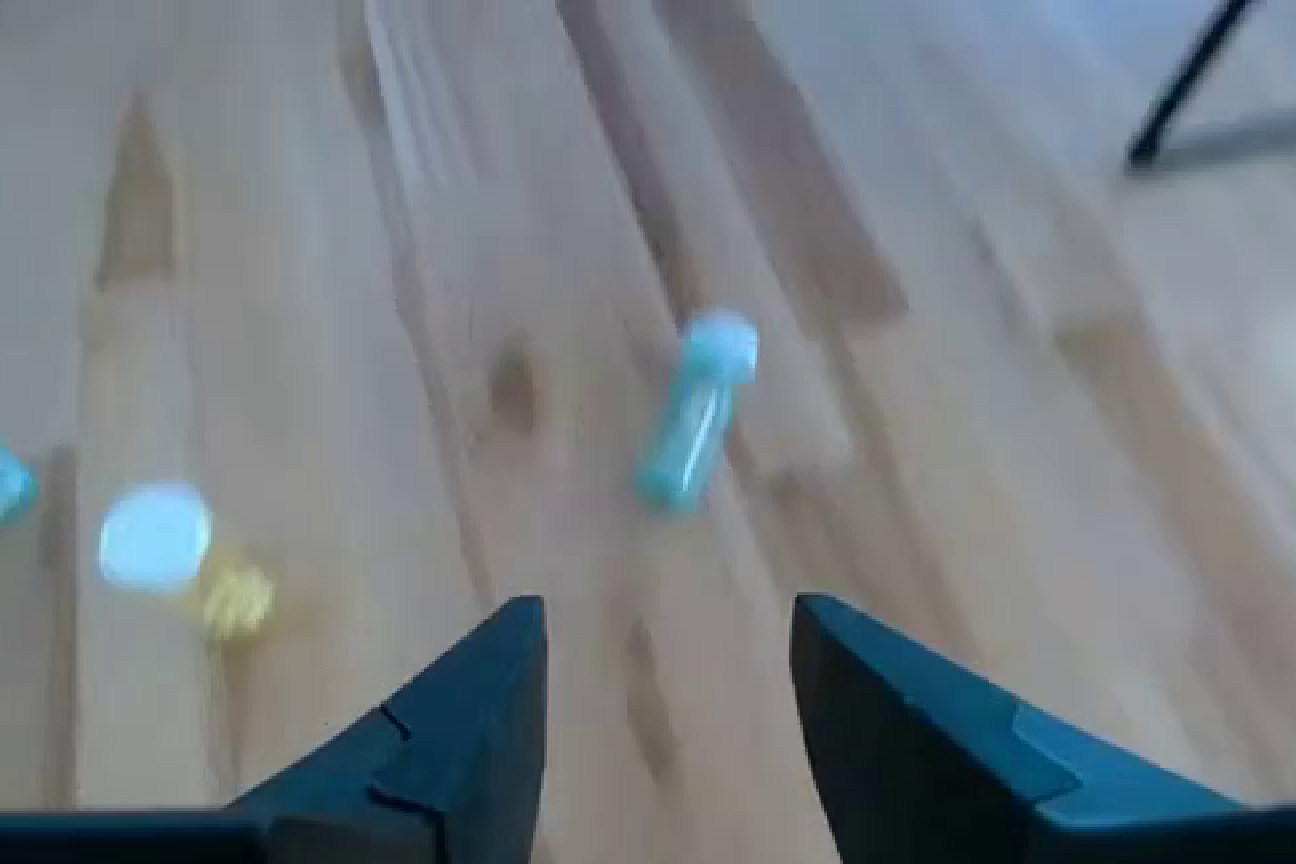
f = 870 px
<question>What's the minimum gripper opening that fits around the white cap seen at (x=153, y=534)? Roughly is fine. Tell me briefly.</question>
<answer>Just about 3 centimetres.</answer>
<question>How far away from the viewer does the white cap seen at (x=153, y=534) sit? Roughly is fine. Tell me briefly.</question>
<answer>22 centimetres, roughly.</answer>
